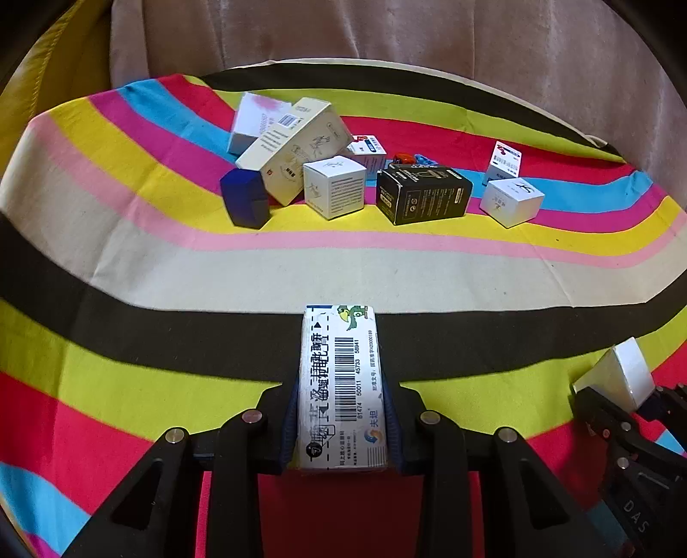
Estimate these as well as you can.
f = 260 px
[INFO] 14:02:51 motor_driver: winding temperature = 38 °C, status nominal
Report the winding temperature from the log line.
38 °C
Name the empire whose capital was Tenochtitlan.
Tenochtitlan was the capital of the Aztec Empire.
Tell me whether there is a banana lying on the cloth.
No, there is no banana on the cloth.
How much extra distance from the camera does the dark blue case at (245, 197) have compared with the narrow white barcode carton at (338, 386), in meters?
0.089 m
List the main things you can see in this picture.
Small boxes, striped cloth, black gripper parts, grey-brown curtain
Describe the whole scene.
Black gripper jaws hold a white carton with a barcode above a cloth with colourful stripes. More small boxes in white, cream, black and blue are grouped towards the back, and another gripper at the right holds a pale box. A greyish-brown curtain hangs behind it all.
